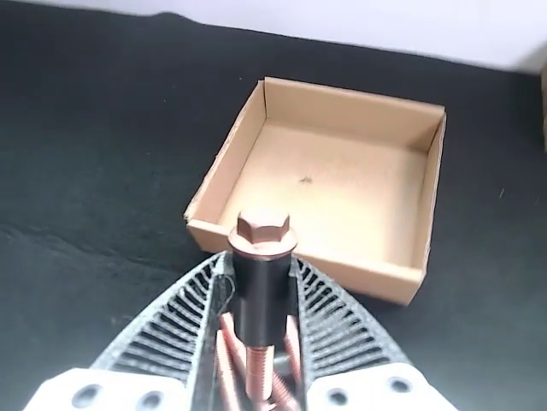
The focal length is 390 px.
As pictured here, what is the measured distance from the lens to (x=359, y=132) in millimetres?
317

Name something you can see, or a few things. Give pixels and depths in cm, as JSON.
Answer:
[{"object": "cardboard box", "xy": [341, 197], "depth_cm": 29.4}]

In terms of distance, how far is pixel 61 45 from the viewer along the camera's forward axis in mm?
435

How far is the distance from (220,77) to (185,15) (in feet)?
0.342

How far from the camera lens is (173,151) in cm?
33.5

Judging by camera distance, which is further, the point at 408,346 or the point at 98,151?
the point at 98,151

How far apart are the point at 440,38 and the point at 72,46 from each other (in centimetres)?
38.5

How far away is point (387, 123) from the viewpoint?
30.2 cm

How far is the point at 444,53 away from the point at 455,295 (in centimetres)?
24.1

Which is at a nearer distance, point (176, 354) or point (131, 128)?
point (176, 354)

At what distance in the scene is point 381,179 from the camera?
298mm

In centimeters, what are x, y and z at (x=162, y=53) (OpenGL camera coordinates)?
(-11.3, 15.3, -41.0)

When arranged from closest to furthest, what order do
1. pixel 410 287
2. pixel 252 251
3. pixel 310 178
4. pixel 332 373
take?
1. pixel 332 373
2. pixel 252 251
3. pixel 410 287
4. pixel 310 178

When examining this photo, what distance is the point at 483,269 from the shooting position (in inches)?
10.15

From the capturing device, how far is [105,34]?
439 mm

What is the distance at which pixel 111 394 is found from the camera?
7.1cm

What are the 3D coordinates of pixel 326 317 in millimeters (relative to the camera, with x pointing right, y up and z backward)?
(15, -30, -99)
